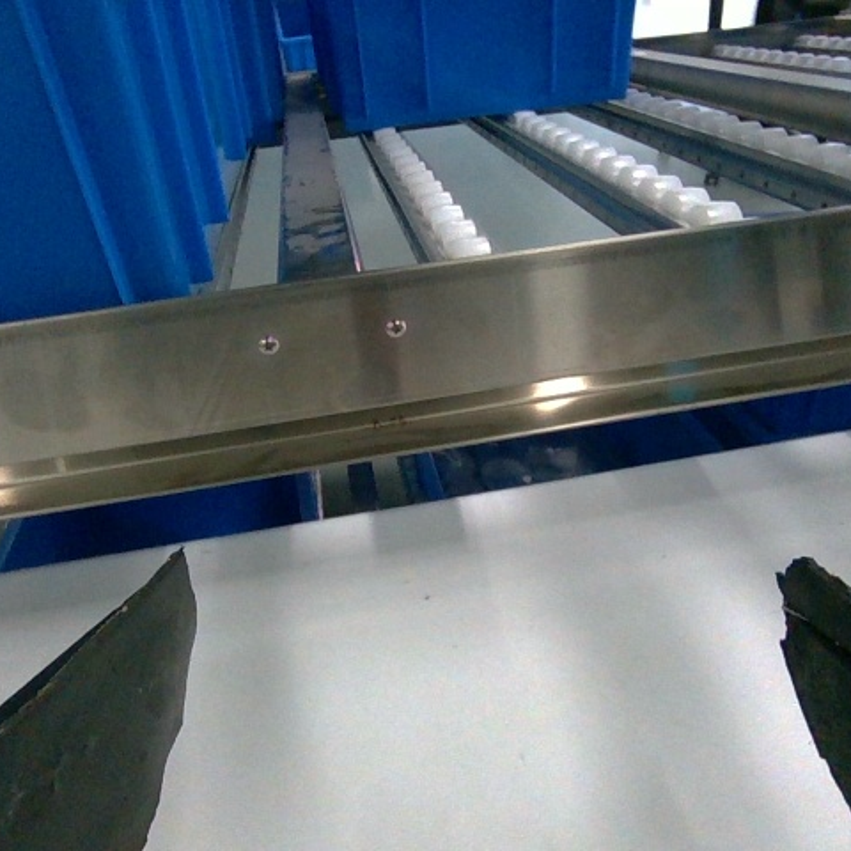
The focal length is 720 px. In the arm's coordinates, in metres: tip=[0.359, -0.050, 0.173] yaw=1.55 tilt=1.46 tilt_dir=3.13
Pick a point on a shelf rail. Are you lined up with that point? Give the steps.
Shelf rail: pixel (403, 364)
Where the gripper would land if it went straight down: below the image
Error right in the image ~ -0.018 m
Error up in the image ~ 0.213 m
Image right, in the arm's axes = (cos(yaw), sin(yaw)) = (cos(1.55), sin(1.55)) = (0.021, 1.000)
Image up, in the arm's axes = (-sin(yaw), cos(yaw)) = (-1.000, 0.021)
Move = error right * image right + error up * image up = -0.018 * (0.021, 1.000) + 0.213 * (-1.000, 0.021) = (-0.213, -0.014) m
Goal = tip + move = (0.359, -0.050) + (-0.213, -0.014) = (0.146, -0.064) m
Distance to move = sqrt((-0.213)**2 + (-0.014)**2) = 0.213 m
Lined up (within 0.02 m)? 0.213 >= 0.02, so no
